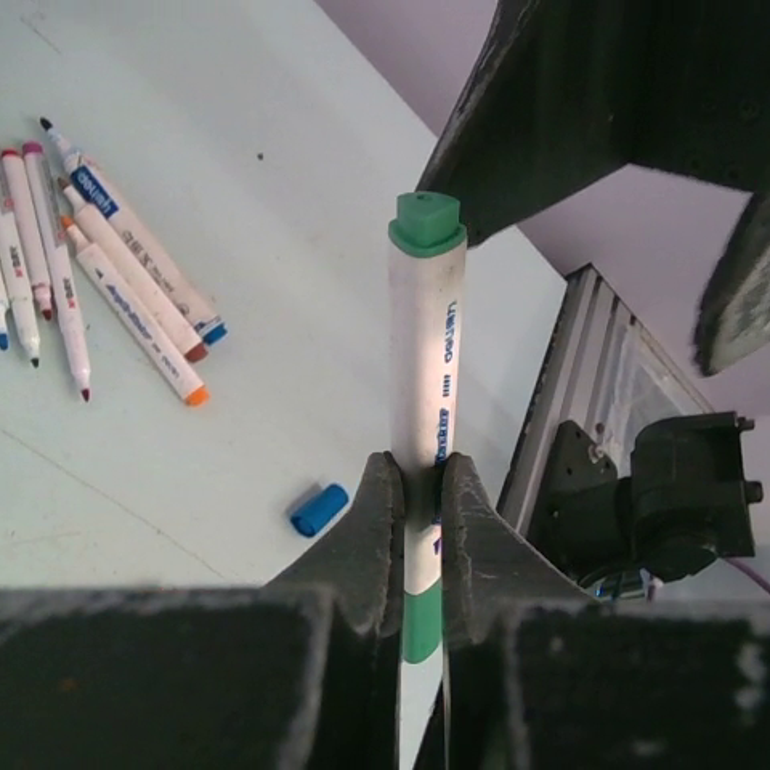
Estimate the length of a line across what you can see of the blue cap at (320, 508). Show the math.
True size ≈ 3.3 cm
Edge pixels: (297, 530), (342, 489)
Size in the image = √((342 − 297)² + (530 − 489)²) = 61 px
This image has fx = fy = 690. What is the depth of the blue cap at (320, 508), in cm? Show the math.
Depth = focal length × true size / size in the image = 690 × 3.3 / 61 = 37.3 cm
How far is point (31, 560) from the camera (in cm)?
27.4
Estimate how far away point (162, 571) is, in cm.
30.8
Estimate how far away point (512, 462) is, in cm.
51.8
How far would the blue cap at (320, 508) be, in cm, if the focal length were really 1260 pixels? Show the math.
Depth = focal length × true size / size in the image = 1260 × 3.3 / 61 = 68.2 cm
